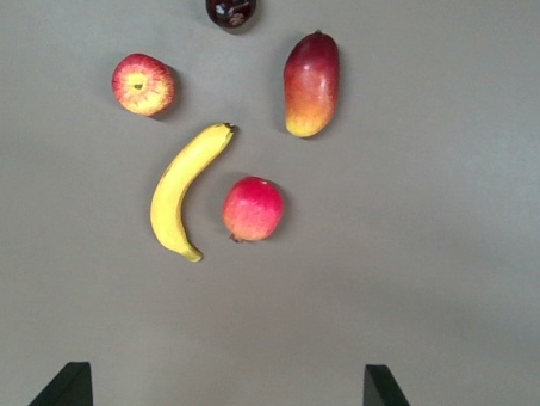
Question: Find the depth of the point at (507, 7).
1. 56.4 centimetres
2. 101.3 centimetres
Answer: 1.

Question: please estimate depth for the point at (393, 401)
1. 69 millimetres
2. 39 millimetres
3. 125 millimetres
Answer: 3.

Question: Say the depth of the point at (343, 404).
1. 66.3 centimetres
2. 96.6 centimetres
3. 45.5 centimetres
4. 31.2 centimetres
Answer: 1.

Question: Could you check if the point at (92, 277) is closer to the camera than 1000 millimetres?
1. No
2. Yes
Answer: 2.

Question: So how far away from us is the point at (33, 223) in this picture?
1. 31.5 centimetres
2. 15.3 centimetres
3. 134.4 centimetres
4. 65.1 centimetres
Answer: 4.

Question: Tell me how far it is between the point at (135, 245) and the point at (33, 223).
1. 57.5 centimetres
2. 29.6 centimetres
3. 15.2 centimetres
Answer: 3.

